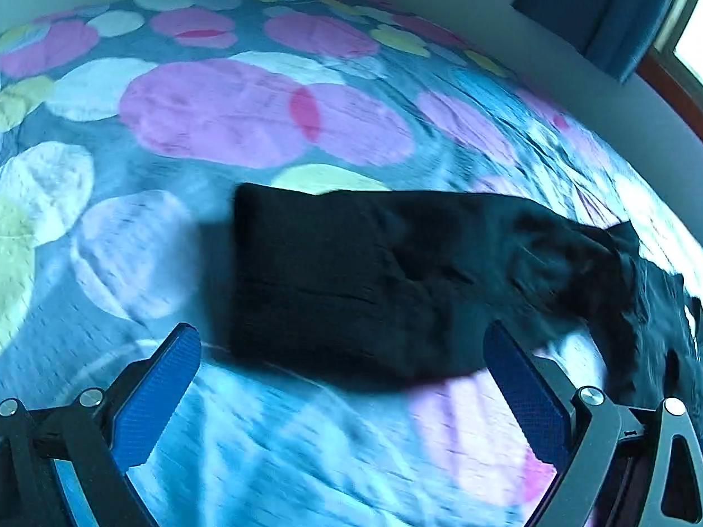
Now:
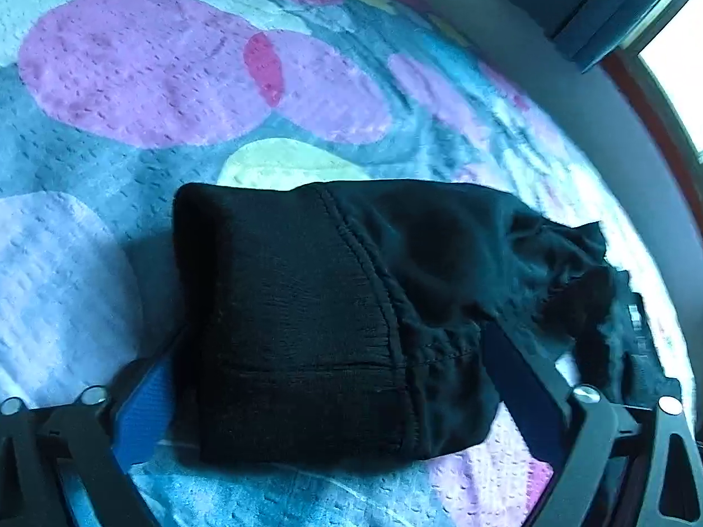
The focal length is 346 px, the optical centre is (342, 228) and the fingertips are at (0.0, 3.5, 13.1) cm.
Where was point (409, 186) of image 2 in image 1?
[422, 194]
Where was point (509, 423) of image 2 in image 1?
[504, 400]
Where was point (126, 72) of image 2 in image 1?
[201, 121]
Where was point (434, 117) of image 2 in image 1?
[456, 141]
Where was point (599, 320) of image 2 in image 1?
[621, 309]
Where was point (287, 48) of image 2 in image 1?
[325, 98]
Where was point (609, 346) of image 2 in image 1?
[637, 336]
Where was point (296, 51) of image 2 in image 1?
[332, 99]
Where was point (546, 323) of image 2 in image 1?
[556, 306]
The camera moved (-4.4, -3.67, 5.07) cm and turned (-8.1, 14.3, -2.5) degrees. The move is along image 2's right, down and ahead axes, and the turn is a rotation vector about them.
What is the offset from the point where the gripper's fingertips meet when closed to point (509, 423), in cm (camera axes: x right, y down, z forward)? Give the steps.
Same point in image 1: (504, 400)
Lens distortion: too large to triangulate
Depth ≈ 14.2 cm
Right of the camera ≈ 8.6 cm
Down from the camera ≈ 10.1 cm
Offset = (right, down, depth) − fingertips = (8.6, 10.1, 14.2) − (0.0, 3.5, 13.1) = (8.6, 6.6, 1.1) cm
Is that point where the fingertips would close? no
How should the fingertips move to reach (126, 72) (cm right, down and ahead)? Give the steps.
Same point in image 1: (201, 121)
Lens distortion: too large to triangulate
Depth ≈ 14.1 cm
Right of the camera ≈ -11.3 cm
Down from the camera ≈ -8.1 cm
Offset = (right, down, depth) − fingertips = (-11.3, -8.1, 14.1) − (0.0, 3.5, 13.1) = (-11.3, -11.6, 1.0) cm
Is that point where the fingertips would close? no
